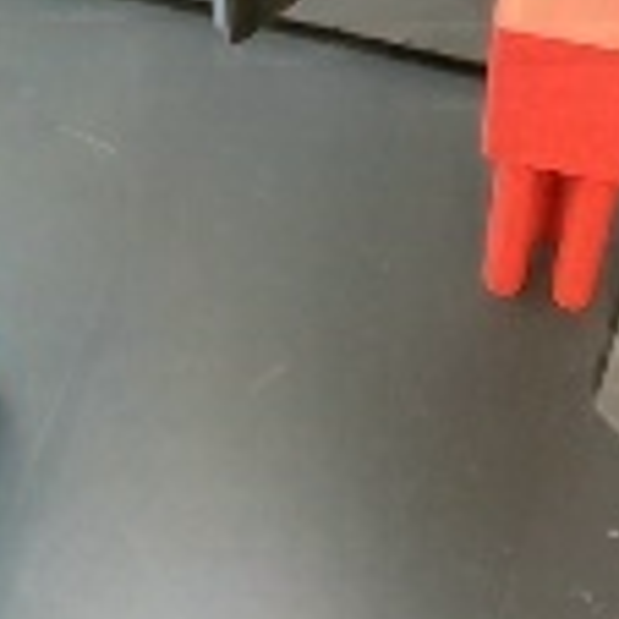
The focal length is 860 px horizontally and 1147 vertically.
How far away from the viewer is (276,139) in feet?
1.211

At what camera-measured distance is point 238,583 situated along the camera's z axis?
0.922 ft

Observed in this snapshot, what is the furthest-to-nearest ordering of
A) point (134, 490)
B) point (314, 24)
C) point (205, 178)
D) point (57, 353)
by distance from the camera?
point (314, 24) > point (205, 178) > point (57, 353) > point (134, 490)

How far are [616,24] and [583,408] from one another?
10.6 cm

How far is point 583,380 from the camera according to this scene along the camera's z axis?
30.5 cm

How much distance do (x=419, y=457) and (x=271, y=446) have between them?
0.170 feet

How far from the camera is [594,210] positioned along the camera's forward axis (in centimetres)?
28.5

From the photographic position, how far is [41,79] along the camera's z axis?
39.5cm

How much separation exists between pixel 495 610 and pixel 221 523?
93 mm

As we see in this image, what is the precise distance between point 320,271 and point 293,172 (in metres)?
0.041

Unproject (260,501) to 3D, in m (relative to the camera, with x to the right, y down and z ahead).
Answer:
(-0.016, 0.049, 0.294)

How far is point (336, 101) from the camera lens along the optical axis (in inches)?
14.84

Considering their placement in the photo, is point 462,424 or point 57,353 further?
point 57,353

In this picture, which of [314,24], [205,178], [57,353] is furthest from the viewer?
[314,24]

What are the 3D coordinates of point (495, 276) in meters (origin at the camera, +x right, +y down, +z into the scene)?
(0.071, -0.009, 0.321)

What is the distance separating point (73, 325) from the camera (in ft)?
1.091

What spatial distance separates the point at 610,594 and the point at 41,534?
18.9 cm

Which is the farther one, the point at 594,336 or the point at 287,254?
the point at 287,254

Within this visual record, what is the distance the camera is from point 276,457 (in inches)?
11.85

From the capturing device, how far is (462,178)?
1.158 ft

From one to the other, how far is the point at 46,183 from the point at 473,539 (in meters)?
0.209

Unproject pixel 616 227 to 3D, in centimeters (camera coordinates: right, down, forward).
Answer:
(12.3, -2.5, 33.7)
